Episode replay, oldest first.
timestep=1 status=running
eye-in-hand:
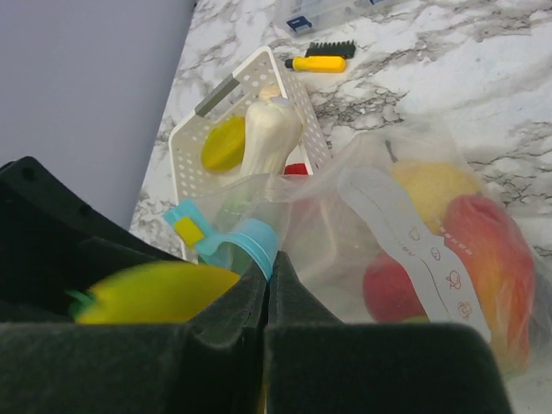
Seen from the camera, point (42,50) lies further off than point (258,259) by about 51.5 centimetres.
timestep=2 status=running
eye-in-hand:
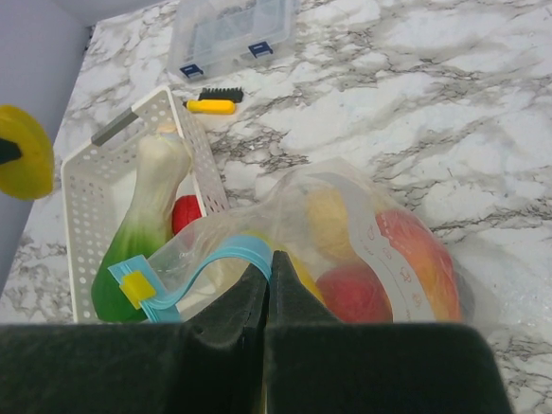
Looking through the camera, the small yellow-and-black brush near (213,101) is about 54.1 centimetres away.
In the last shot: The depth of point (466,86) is 39.5 centimetres.
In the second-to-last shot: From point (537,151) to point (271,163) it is 23.9 centimetres.
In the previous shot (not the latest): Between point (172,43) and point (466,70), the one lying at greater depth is point (172,43).
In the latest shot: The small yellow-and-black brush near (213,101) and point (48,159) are 24.8 centimetres apart.
